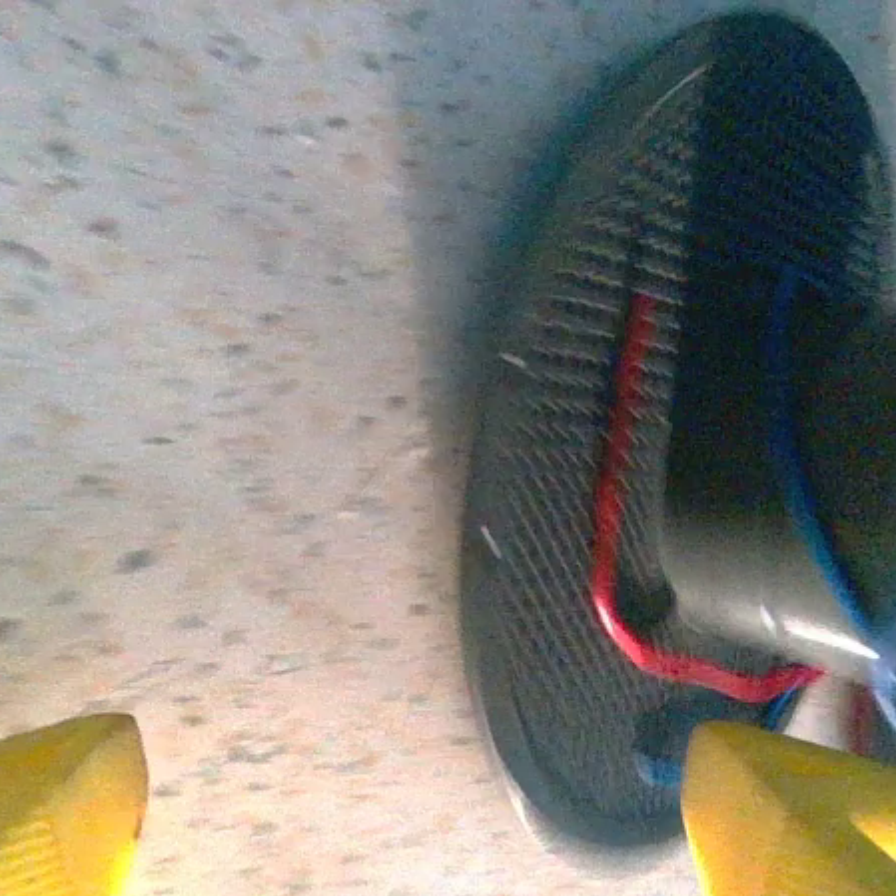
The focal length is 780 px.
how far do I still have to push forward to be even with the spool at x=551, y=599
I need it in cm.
5.6 cm.

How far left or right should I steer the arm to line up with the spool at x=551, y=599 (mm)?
27 mm to the right.

